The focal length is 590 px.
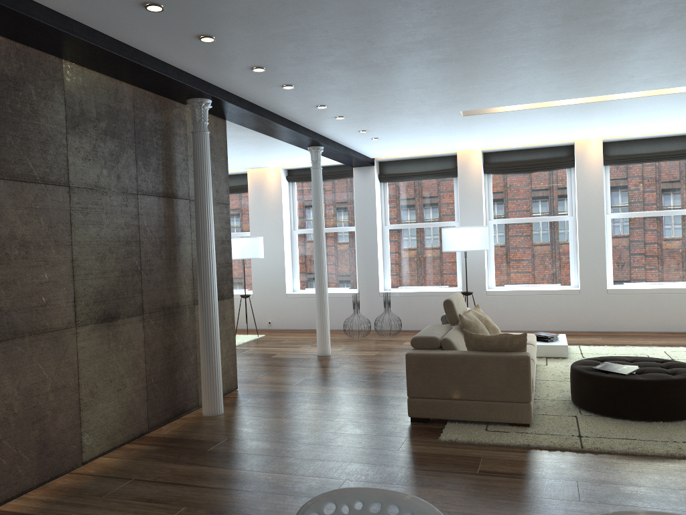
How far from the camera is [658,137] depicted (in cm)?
922

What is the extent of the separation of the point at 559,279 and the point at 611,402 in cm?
526

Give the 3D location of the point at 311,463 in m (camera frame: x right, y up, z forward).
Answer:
(-0.22, -1.43, 4.13)

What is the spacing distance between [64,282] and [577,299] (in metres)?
7.73

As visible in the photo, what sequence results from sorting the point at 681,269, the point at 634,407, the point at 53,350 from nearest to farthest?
the point at 53,350 < the point at 634,407 < the point at 681,269

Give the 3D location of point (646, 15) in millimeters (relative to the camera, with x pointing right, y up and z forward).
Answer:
(2085, 1658, 4078)

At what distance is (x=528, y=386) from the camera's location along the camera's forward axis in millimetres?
4661

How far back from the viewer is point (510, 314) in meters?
9.74

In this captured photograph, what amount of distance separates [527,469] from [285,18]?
10.9 ft

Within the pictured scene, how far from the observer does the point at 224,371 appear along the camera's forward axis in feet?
20.3

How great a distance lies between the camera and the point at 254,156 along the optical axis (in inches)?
374

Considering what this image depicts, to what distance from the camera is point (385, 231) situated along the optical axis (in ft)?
35.1

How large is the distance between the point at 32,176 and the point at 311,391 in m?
3.46

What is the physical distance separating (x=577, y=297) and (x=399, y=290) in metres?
2.98

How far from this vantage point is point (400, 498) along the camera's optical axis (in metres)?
1.58

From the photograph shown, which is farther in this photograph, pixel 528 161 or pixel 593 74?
pixel 528 161

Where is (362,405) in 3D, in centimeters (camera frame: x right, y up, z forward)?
(19, -139, 560)

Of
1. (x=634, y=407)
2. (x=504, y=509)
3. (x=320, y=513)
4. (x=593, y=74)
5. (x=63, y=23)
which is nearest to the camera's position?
(x=320, y=513)

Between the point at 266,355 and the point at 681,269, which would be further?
the point at 681,269

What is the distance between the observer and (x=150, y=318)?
5056mm

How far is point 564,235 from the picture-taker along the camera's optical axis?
9752 mm

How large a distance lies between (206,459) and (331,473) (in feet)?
3.22
